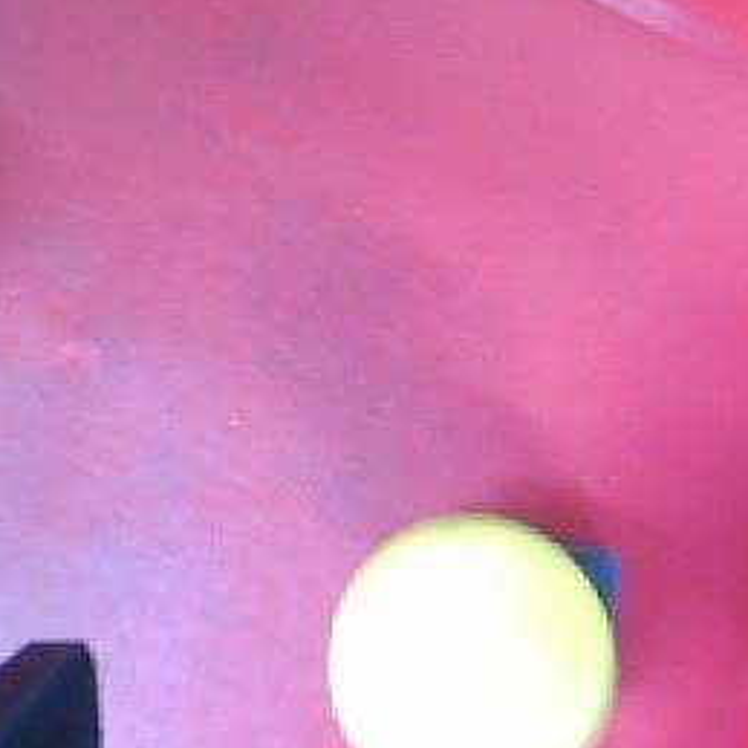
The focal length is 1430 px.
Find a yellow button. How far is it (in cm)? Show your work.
Pixel: (475, 659)
Endpoints: (330, 664), (613, 664)
Apparent size = 613 − 330 = 283 px
Physical size ≈ 3.9 cm
Depth = focal length × physical size ÷ apparent size = 1430 × 3.9 ÷ 283 = 19.7 cm
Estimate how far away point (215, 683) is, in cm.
27.0
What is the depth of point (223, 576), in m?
0.27
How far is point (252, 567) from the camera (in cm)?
27.2
